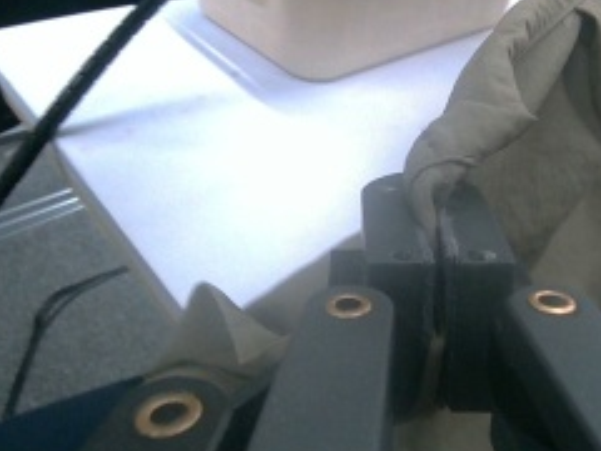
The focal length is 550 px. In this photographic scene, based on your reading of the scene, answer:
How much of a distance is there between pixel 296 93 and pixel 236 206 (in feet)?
0.41

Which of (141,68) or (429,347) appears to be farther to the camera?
(141,68)

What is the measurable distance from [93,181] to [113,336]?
0.81 m

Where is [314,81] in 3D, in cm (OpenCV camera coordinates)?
(1.1, -10.7, 40.7)

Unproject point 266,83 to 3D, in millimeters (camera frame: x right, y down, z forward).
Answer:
(-23, -103, 404)

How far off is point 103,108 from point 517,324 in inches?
14.05

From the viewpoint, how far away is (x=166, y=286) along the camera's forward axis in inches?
10.30

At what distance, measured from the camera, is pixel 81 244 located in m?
1.23

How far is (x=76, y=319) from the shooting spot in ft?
3.58

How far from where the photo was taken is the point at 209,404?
6.2 centimetres

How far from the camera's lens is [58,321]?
1.09 meters

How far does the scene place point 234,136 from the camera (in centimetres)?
35.5

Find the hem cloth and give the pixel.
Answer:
(547, 86)

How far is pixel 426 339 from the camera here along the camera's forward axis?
87 millimetres

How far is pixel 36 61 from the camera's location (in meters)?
0.42

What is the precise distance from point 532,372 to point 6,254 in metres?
1.31

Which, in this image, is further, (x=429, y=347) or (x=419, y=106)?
(x=419, y=106)

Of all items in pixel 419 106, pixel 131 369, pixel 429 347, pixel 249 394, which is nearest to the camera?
pixel 249 394
